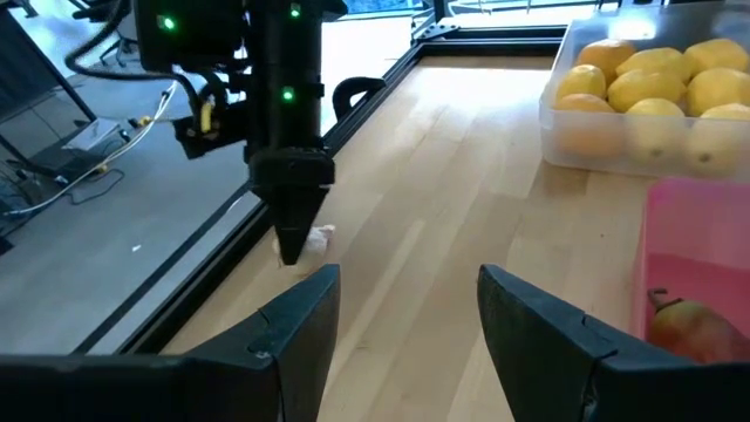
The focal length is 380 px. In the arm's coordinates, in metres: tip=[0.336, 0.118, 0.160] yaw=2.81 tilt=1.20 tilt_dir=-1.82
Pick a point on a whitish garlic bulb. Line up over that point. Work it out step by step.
Whitish garlic bulb: at (311, 259)
Spot straight below the gripper: below the picture
Offset right in the picture ≈ -0.112 m
Offset up in the picture ≈ 0.173 m
Picture right, in the arm's axes = (cos(yaw), sin(yaw)) = (cos(2.81), sin(2.81)) = (-0.946, 0.326)
Picture up, in the arm's axes = (-sin(yaw), cos(yaw)) = (-0.326, -0.946)
Move = offset right × picture right + offset up × picture up = -0.112 × (-0.946, 0.326) + 0.173 × (-0.326, -0.946) = (0.050, -0.200) m
Goal = tip + move = (0.336, 0.118) + (0.050, -0.200) = (0.386, -0.082) m
Length of the move = √(0.050² + (-0.200)²) = 0.206 m
Lined up before the move (within 0.02 m)? 0.206 ≥ 0.02, so no
